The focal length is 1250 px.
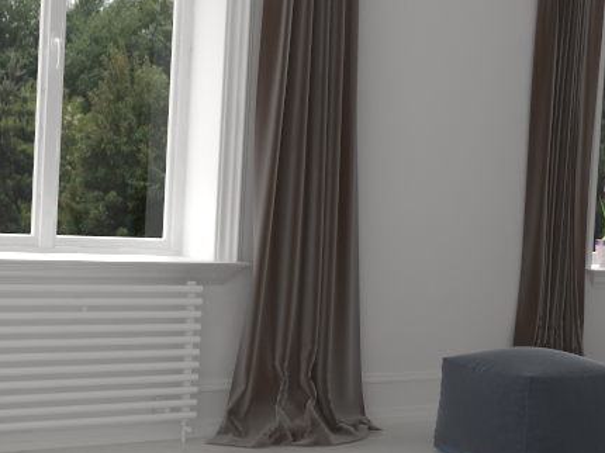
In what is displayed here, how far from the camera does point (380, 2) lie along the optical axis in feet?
17.1

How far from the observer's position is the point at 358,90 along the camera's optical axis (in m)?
5.19

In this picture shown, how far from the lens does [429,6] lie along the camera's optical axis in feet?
17.6

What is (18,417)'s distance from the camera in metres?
4.52

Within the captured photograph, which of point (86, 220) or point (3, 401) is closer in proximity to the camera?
point (3, 401)

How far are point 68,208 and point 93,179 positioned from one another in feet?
0.50

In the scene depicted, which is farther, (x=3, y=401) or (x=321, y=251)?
(x=321, y=251)

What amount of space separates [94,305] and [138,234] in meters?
0.54

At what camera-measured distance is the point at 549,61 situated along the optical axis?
562 cm

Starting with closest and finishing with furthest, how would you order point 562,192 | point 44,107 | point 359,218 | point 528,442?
point 528,442 → point 44,107 → point 359,218 → point 562,192

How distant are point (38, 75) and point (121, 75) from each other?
33 cm

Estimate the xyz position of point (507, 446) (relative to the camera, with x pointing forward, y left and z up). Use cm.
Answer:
(436, -72, -78)

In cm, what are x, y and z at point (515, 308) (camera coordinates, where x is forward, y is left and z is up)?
(570, -98, -38)

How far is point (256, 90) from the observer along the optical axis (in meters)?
4.95

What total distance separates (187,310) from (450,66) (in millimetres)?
1626

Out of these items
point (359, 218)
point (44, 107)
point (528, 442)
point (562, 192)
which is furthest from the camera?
point (562, 192)

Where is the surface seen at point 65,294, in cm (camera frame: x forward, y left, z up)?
(459, 84, -25)

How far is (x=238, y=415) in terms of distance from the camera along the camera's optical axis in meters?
4.81

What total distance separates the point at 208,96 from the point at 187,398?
119cm

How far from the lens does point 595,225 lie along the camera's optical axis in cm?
642

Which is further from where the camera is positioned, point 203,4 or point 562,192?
point 562,192

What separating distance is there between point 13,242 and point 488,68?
217cm

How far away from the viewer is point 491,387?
443 centimetres
